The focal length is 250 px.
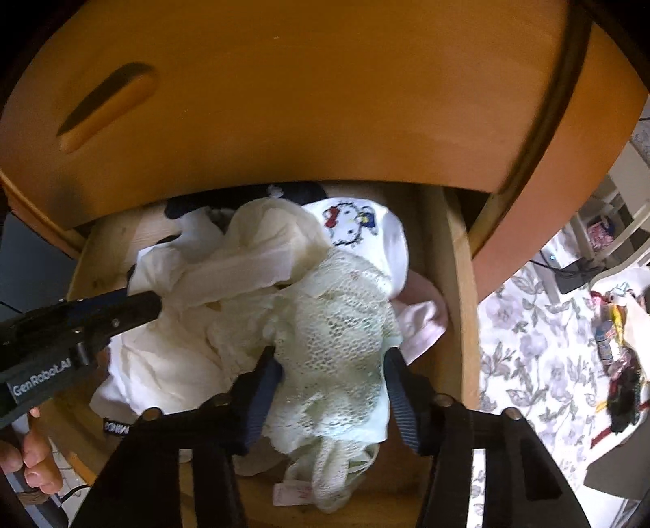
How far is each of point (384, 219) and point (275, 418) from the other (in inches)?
5.59

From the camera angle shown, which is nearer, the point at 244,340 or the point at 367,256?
the point at 244,340

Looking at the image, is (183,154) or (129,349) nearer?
(183,154)

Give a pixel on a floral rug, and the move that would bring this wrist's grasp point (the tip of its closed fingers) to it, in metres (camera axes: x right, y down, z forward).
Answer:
(528,345), offset (0.321, 0.060, 0.171)

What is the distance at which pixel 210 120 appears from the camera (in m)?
0.074

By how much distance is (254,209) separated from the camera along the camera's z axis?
0.470 ft

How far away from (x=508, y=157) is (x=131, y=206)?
0.215m

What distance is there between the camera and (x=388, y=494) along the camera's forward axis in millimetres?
128

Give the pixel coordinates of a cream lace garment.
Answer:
[337,325]

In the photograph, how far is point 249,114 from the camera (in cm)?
7.3

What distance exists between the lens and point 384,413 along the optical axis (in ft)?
0.353

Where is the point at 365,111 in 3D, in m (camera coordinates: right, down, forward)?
(0.013, -0.061, 0.071)

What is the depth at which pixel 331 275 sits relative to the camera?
12.6 centimetres

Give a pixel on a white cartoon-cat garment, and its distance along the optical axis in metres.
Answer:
[354,228], 0.165 metres

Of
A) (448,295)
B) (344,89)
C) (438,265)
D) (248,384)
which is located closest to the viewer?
(344,89)

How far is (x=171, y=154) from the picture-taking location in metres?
0.088

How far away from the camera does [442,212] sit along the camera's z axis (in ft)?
0.479

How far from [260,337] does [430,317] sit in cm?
9.1

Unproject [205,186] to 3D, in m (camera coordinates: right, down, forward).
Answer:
(-0.065, -0.052, 0.112)

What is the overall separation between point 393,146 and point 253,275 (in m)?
0.097
